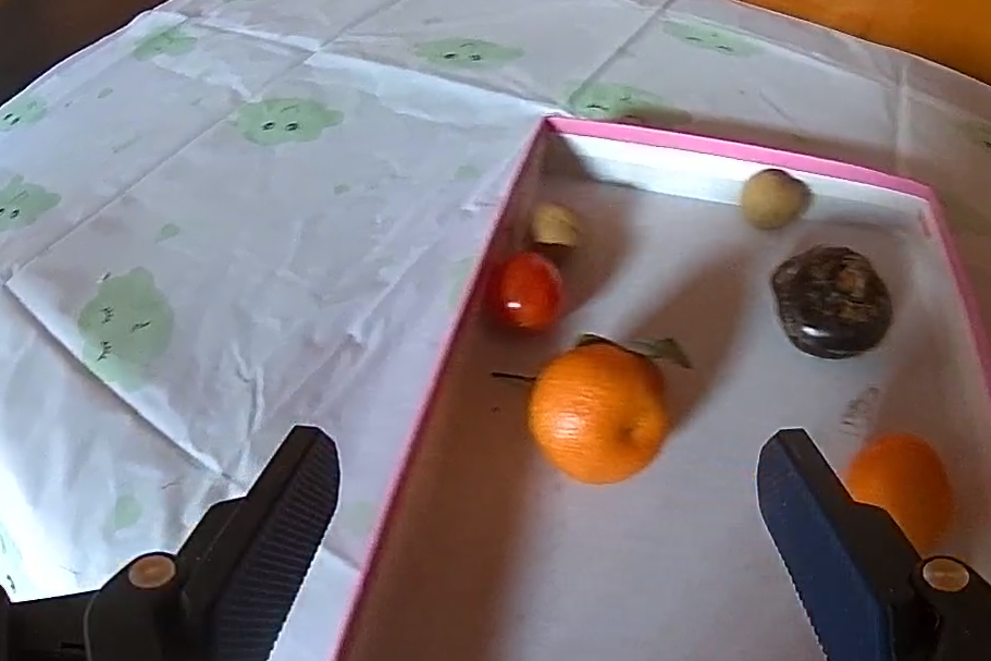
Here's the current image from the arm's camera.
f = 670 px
If the image were flipped top-to-bottom, would the tomato at (524, 286) lie to the right or left of the pale round fruit at (771, 198)? Answer: Left
Which side of the tomato at (524, 286) would I tap, left or right as seen in the image, to move it farther from the pale round fruit at (771, 198)? Answer: Right
